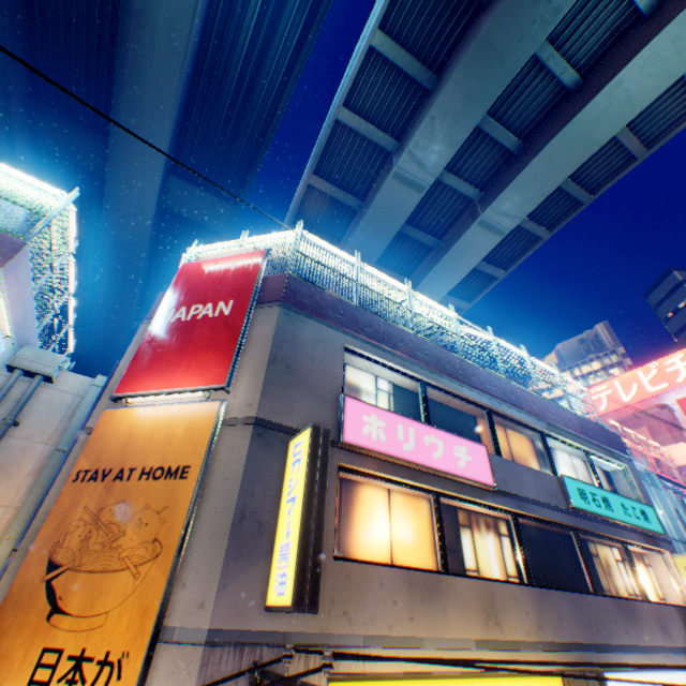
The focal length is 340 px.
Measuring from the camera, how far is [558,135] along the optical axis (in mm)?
15172

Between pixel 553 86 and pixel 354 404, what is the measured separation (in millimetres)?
17313

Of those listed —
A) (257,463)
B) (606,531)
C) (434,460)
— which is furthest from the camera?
(606,531)

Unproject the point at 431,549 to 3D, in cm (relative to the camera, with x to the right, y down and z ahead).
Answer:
(196, 457, 759)

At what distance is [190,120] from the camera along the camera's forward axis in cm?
1791

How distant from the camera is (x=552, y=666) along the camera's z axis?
6.97 m

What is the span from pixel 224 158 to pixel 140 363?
1634 centimetres

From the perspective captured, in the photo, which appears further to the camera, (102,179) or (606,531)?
(102,179)

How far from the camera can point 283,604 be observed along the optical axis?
4.47 m

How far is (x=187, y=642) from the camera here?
14.4 ft

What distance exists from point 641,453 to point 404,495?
3253cm

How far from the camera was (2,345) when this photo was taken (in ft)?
29.5

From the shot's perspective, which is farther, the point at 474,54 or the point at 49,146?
the point at 49,146

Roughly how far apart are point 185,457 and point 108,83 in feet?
66.5

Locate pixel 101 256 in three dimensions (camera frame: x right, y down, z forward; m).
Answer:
(-16.27, -5.81, 23.09)

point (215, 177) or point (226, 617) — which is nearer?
point (226, 617)

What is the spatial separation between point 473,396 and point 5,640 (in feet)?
34.9

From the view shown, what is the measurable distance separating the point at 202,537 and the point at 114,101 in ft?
64.8

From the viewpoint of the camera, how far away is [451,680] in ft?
19.2

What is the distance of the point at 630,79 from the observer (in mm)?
13539

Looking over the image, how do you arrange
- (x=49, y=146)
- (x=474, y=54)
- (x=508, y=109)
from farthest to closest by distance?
(x=49, y=146) > (x=508, y=109) > (x=474, y=54)

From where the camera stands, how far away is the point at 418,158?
16156 mm

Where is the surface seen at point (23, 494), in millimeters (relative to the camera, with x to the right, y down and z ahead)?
(-8009, 3797, 8586)
